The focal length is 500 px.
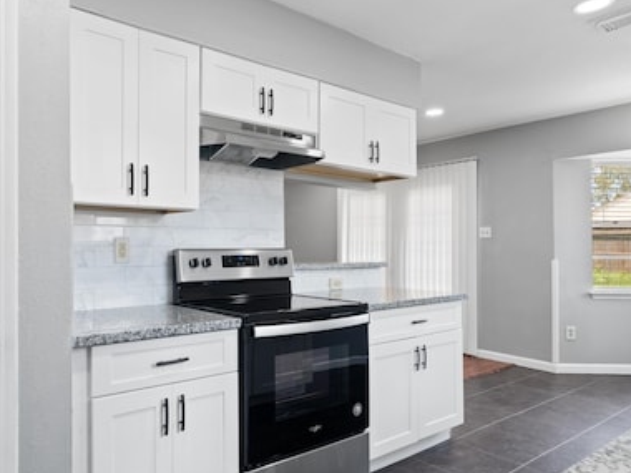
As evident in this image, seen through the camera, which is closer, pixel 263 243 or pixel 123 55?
pixel 123 55

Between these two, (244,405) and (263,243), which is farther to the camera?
(263,243)

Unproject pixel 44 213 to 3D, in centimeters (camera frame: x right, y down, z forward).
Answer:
(-89, -8, 152)

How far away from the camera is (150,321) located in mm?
1937

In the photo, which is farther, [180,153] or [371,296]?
[371,296]

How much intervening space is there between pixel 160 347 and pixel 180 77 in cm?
123

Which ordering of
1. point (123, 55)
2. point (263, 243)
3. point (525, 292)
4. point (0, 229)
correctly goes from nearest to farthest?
point (0, 229)
point (123, 55)
point (263, 243)
point (525, 292)

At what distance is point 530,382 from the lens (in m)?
4.88

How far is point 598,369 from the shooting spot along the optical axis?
5.24 meters

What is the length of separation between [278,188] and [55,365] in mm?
1800

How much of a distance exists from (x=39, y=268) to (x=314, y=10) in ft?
6.82

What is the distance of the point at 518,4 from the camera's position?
2.93 meters

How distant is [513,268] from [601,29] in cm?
277

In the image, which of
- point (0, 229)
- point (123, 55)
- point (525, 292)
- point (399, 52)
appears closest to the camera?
point (0, 229)

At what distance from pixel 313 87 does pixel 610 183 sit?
372cm

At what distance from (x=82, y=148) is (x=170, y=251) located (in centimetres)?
74

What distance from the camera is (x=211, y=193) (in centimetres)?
271

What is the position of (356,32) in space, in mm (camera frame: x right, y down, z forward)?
(222, -1234, 3128)

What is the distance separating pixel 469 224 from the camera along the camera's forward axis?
589 cm

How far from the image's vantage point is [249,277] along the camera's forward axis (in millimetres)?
2759

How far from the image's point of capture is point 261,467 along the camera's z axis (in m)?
2.11

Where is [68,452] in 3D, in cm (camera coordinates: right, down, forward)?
(-82, 72, 156)

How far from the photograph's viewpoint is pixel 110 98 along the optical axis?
2.00 metres
